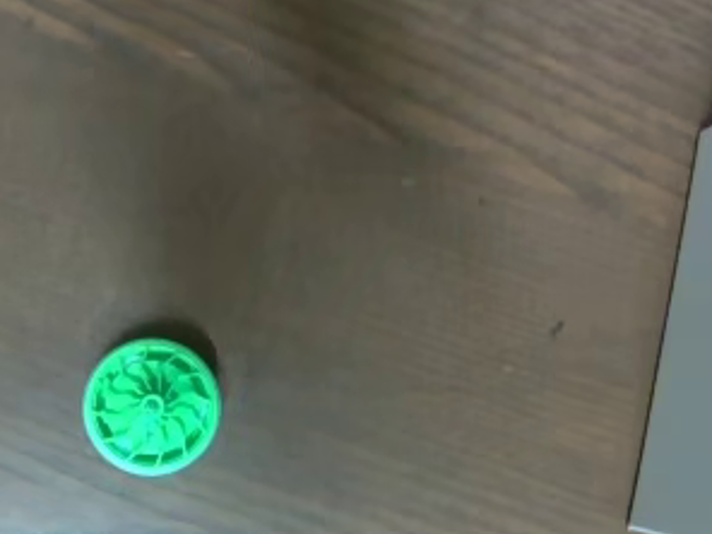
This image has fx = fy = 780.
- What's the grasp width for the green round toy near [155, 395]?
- It measures about 5 cm.
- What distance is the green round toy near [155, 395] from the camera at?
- Its depth is about 30 cm.
